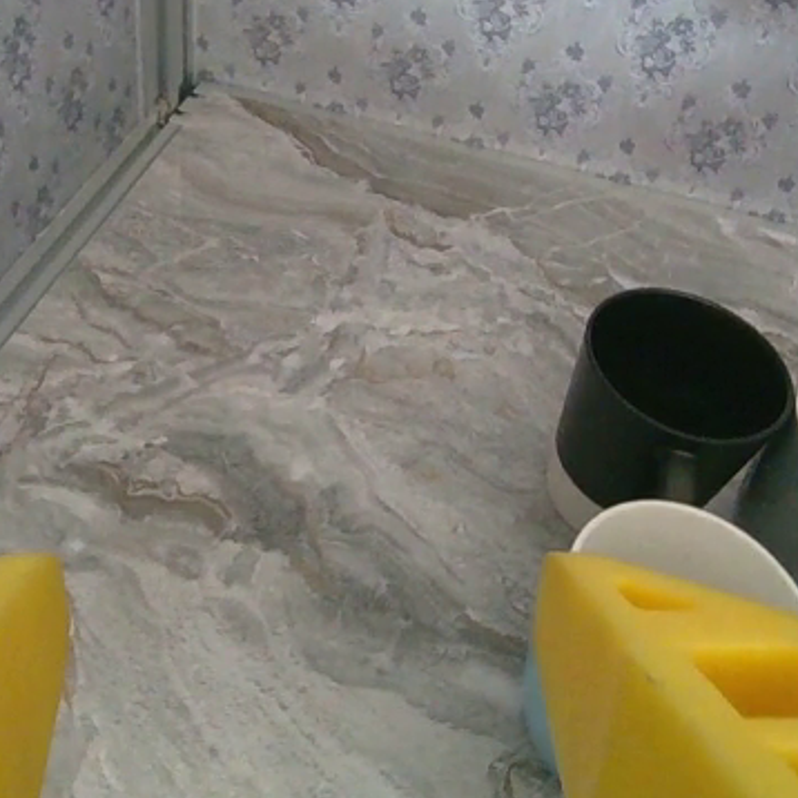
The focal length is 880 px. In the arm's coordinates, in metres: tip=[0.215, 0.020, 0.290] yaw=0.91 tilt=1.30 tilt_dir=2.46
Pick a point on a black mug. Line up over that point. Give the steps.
Black mug: at (683, 393)
Going straight down, the gripper lands: below the image
Offset right in the image ≈ 0.197 m
Offset up in the image ≈ 0.226 m
Image right, in the arm's axes = (cos(yaw), sin(yaw)) = (cos(0.91), sin(0.91)) = (0.614, 0.790)
Image up, in the arm's axes = (-sin(yaw), cos(yaw)) = (-0.790, 0.614)
Move = offset right × image right + offset up × image up = 0.197 × (0.614, 0.790) + 0.226 × (-0.790, 0.614) = (-0.058, 0.294) m
Target = tip + move = (0.215, 0.020) + (-0.058, 0.294) = (0.157, 0.314) m
Length of the move = √((-0.058)² + 0.294²) = 0.300 m
Lined up already (within 0.02 m)? 0.300 ≥ 0.02, so no
